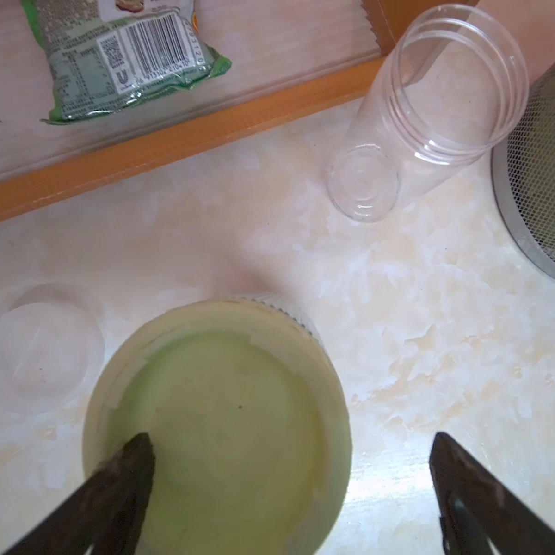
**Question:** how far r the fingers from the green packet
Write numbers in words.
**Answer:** Nine inches

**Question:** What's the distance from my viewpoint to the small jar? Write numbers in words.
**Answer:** Five inches

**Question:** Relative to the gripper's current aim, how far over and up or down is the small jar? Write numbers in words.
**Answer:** Right by three inches, up by three inches

